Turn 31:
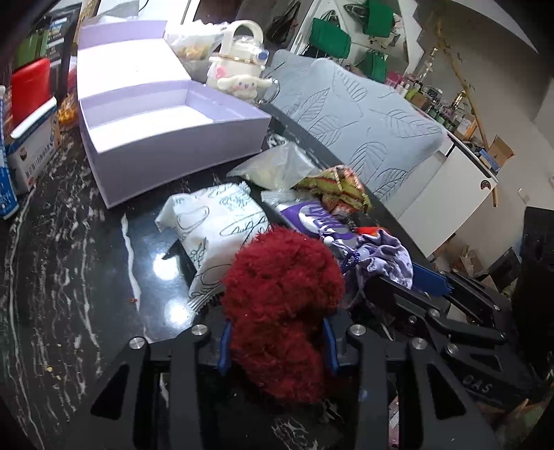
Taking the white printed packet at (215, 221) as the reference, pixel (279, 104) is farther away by 49.4 cm.
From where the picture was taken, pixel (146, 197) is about 17.4 cm away.
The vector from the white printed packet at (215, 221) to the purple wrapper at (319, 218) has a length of 9.1 cm.
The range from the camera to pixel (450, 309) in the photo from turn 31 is 23.0 cm.
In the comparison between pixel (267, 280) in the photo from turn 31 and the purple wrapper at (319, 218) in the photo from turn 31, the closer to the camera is pixel (267, 280) in the photo from turn 31.
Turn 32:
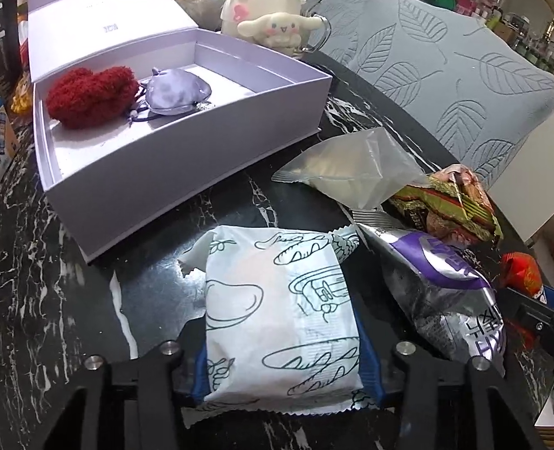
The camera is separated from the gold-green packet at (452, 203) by 12.5 cm.
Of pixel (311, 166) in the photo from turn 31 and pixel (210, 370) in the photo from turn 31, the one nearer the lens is pixel (210, 370) in the photo from turn 31.
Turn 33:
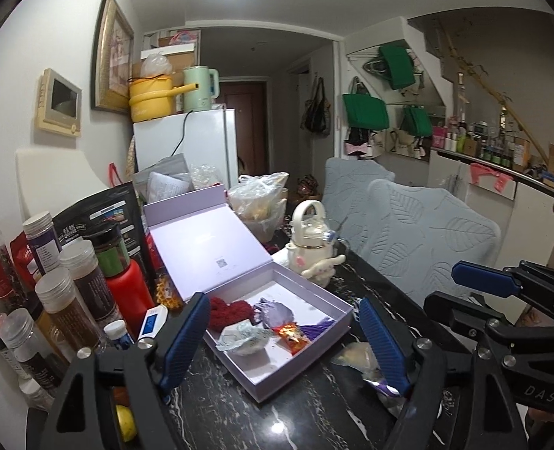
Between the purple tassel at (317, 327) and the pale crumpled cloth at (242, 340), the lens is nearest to the pale crumpled cloth.
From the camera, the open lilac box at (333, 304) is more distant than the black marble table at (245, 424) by 17.9 cm.
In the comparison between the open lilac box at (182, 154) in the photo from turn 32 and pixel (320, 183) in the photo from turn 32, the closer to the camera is the open lilac box at (182, 154) in the photo from turn 32.
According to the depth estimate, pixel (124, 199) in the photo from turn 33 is 40.6 cm from the camera.
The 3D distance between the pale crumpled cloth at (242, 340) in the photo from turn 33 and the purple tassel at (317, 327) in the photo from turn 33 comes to 15.2 cm.
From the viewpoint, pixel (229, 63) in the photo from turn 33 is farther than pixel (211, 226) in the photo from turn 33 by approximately 197.1 cm.
